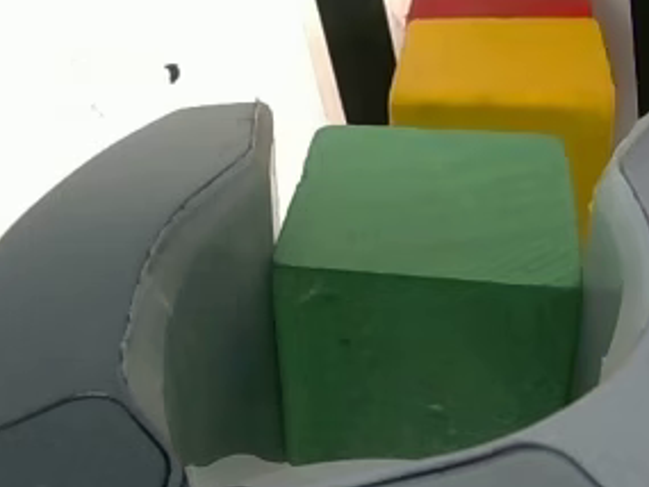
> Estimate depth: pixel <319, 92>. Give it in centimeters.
25.5 cm.
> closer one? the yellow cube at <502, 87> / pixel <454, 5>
The yellow cube at <502, 87>.
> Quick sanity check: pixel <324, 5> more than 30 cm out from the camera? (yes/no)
No.
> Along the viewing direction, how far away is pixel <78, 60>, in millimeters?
262 mm.
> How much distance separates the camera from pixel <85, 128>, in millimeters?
276 mm.
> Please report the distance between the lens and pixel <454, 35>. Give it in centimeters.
18.9 cm.
